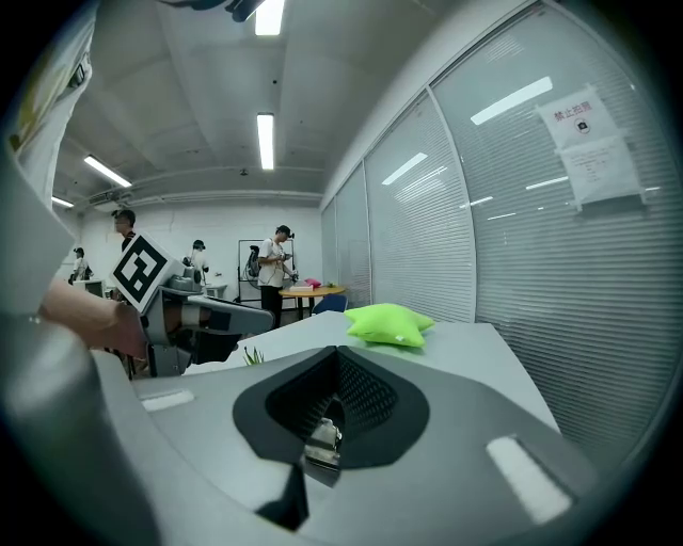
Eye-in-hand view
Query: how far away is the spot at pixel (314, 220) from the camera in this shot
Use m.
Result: 3.67 m
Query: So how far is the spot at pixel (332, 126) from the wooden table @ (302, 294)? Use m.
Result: 2.79 m
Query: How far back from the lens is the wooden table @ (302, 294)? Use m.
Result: 1.91 m
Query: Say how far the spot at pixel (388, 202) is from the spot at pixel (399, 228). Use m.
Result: 0.29 m
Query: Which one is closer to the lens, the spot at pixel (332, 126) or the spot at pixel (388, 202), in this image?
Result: The spot at pixel (388, 202)
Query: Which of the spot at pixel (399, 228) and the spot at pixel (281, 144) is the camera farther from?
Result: The spot at pixel (281, 144)
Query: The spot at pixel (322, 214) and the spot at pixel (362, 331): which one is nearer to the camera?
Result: The spot at pixel (362, 331)
